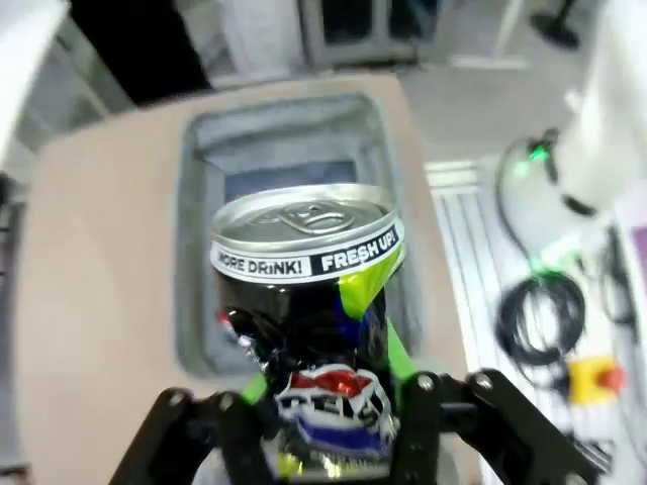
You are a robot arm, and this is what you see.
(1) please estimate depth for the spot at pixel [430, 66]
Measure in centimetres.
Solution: Roughly 154.0 centimetres from the viewpoint.
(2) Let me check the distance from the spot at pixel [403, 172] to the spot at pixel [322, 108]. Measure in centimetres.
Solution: roughly 12.5 centimetres
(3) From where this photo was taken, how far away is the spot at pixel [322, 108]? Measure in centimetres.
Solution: That's 39.4 centimetres.
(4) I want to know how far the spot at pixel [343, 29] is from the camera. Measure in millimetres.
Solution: The camera is 1343 millimetres from the spot at pixel [343, 29].
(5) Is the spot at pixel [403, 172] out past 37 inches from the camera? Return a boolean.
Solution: False
